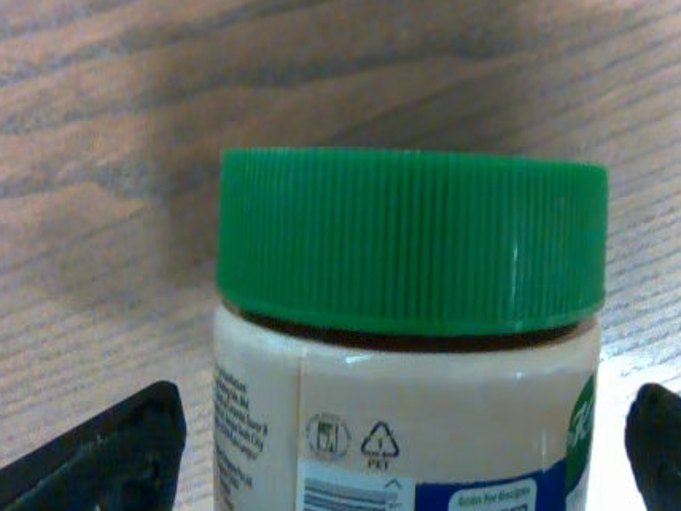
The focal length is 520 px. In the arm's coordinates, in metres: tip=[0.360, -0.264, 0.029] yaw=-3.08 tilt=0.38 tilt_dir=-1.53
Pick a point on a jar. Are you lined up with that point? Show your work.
Jar: pixel (409, 260)
Where the gripper would land: (397, 412)
Offset right in the picture ≈ 0.001 m
Offset up in the picture ≈ 0.033 m
Picture right, in the arm's axes = (cos(yaw), sin(yaw)) = (cos(-3.08), sin(-3.08)) = (-0.998, -0.062)
Picture up, in the arm's axes = (-sin(yaw), cos(yaw)) = (0.062, -0.998)
Move = offset right × picture right + offset up × picture up = 0.001 × (-0.998, -0.062) + 0.033 × (0.062, -0.998) = (0.001, -0.033) m
Target = tip + move = (0.360, -0.264) + (0.001, -0.033) = (0.361, -0.297) m
Distance to move = √(0.001² + (-0.033)²) = 0.033 m
Lined up (within 0.02 m)? 0.033 ≥ 0.02, so no
